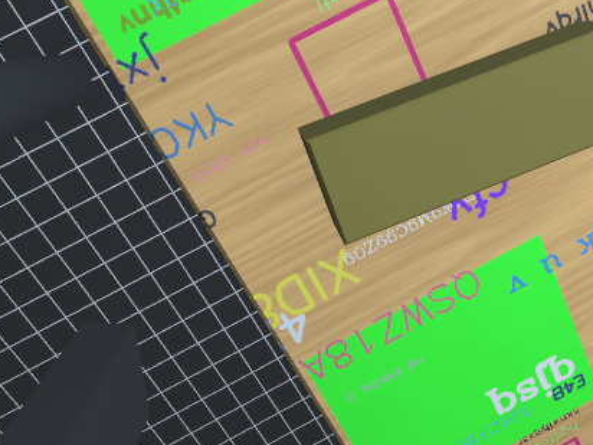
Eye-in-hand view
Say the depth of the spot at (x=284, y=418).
It's 123.6 centimeters away.

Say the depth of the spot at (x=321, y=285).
It's 22.8 centimeters away.

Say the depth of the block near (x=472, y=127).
It's 18.4 centimeters away.

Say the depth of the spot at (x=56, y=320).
It's 110.9 centimeters away.

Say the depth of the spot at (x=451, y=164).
It's 18.8 centimeters away.

